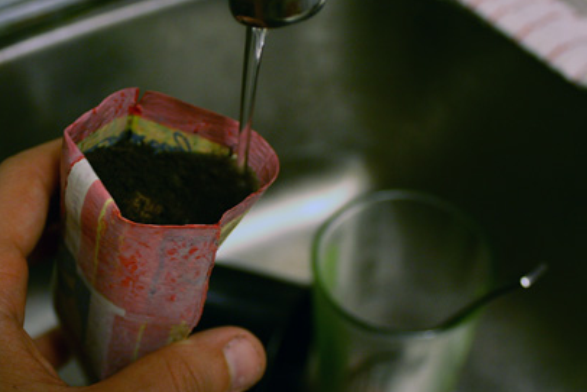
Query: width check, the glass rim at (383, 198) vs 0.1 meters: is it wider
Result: No.
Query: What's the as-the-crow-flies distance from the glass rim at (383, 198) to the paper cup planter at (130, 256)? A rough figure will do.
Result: Roughly 0.17 meters.
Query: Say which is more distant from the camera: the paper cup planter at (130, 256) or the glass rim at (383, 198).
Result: The glass rim is more distant.
